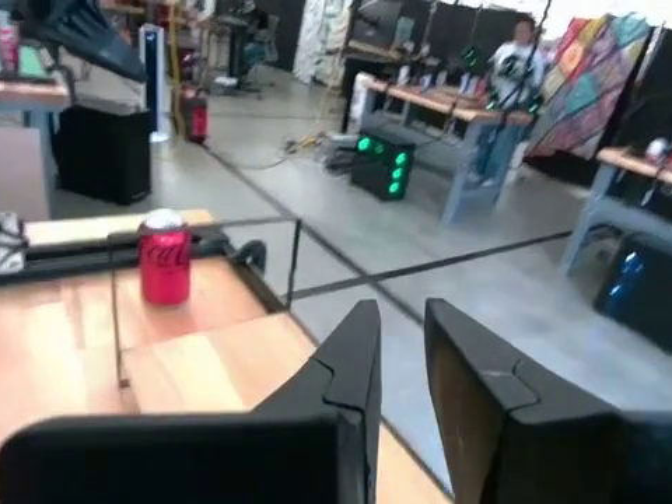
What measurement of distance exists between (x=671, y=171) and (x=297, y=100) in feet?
15.94

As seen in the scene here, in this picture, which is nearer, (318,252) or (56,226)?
(56,226)

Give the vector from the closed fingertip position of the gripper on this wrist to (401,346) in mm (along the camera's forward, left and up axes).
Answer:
(1966, -284, -413)

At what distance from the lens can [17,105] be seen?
5.409 ft

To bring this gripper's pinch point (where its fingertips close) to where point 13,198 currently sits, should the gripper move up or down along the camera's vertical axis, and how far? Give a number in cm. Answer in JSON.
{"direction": "up", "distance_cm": 22.7}

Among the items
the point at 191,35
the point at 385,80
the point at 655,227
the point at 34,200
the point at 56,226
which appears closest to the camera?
the point at 56,226

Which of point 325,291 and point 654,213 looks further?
point 654,213

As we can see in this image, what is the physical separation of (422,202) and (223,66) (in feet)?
11.30

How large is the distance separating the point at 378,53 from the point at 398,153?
4.606 ft

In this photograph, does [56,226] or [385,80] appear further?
[385,80]

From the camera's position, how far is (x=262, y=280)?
2.307 feet

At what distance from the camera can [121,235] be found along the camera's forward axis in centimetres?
76.9

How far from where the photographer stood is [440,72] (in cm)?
426.3

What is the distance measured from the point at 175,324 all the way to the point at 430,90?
3998 mm

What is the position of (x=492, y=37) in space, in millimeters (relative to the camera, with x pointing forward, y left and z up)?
(4285, -1490, 2050)

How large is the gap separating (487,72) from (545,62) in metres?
0.66

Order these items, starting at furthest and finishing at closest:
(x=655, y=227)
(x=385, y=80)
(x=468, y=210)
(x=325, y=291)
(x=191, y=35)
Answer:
1. (x=191, y=35)
2. (x=385, y=80)
3. (x=468, y=210)
4. (x=655, y=227)
5. (x=325, y=291)

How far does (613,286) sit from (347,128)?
3.39 meters

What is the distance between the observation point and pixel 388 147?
3.99 m

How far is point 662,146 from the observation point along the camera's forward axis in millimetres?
2772

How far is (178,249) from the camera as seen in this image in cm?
59.4

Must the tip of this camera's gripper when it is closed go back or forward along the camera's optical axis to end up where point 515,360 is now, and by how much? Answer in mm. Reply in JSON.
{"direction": "back", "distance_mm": 36}

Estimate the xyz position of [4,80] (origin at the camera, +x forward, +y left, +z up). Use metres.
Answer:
(1.700, 1.210, 0.628)

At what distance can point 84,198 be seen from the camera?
9.331ft

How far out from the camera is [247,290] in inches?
27.59

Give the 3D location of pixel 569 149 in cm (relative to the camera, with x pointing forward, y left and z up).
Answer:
(466.7, -243.9, 107.6)

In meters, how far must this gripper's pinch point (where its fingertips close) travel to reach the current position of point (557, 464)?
0.06
